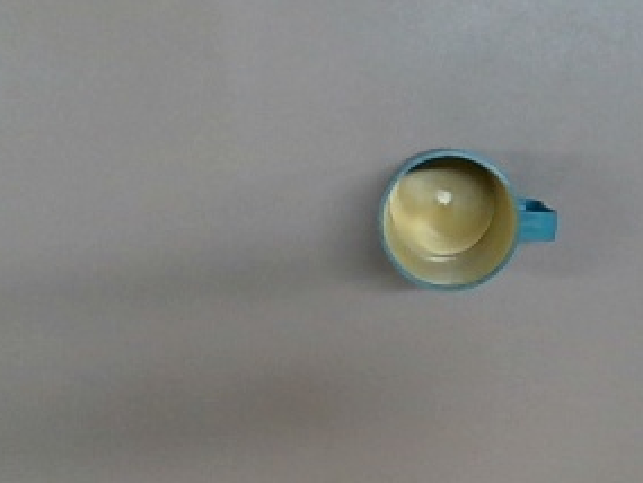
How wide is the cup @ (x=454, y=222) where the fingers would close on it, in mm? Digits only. 93
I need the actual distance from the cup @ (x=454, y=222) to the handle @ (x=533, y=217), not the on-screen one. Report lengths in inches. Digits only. 2.5
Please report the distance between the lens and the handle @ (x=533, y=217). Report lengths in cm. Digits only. 55.8
